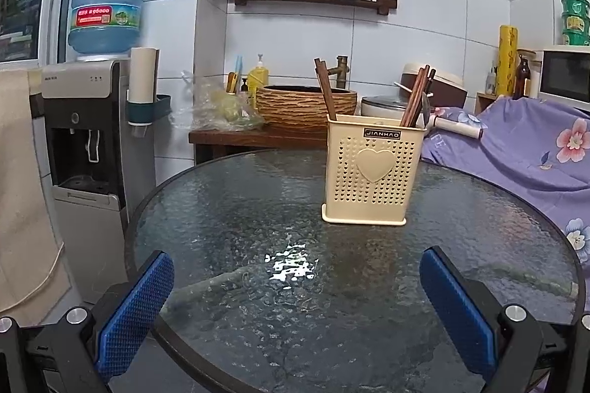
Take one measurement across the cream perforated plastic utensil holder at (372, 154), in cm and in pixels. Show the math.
Real span: about 13.3 cm
Edge pixels: (326, 167), (415, 174)
Span in pixels = sqrt((415 - 326)^2 + (174 - 167)^2) = 89 px
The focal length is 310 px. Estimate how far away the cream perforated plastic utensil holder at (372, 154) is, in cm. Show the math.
Depth = focal length * real span / span in pixels = 310 * 13.3 / 89 = 46.3 cm
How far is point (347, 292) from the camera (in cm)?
31.1
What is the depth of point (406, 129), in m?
0.408
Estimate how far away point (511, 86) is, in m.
1.178
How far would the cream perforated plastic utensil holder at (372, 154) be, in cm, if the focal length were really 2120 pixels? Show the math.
Depth = focal length * real span / span in pixels = 2120 * 13.3 / 89 = 316.8 cm
